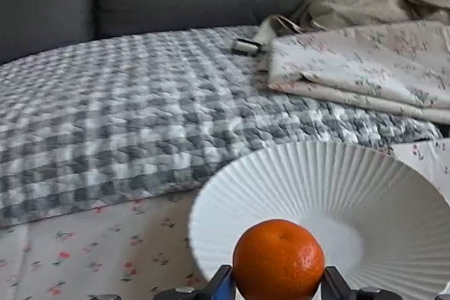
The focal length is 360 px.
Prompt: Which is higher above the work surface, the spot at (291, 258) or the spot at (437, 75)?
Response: the spot at (291, 258)

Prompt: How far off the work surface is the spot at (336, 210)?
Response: 0 mm

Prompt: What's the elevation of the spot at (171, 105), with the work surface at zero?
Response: 54 mm

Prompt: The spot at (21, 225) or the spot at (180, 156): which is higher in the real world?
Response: the spot at (180, 156)

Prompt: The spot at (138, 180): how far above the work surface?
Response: 19 mm

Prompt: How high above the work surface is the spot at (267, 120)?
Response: 38 mm

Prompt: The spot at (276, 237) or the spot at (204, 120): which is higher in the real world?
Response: the spot at (276, 237)

